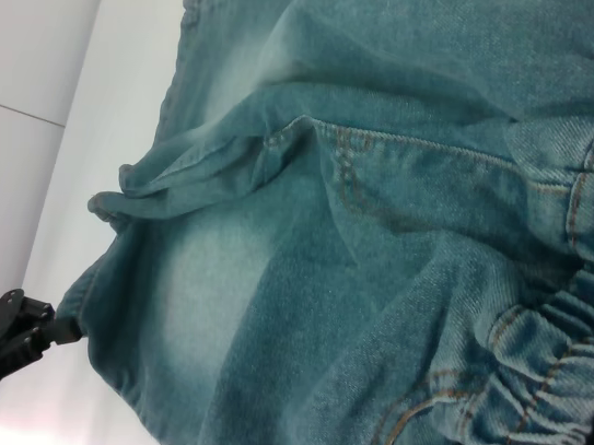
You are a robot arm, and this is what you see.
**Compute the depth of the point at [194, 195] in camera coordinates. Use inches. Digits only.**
17.6

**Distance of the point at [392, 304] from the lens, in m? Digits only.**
0.277

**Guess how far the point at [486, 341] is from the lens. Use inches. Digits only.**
9.2

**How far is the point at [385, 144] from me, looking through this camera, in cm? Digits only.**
29.8

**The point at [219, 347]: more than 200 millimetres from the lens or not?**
Yes

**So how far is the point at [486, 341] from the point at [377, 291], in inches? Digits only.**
2.6

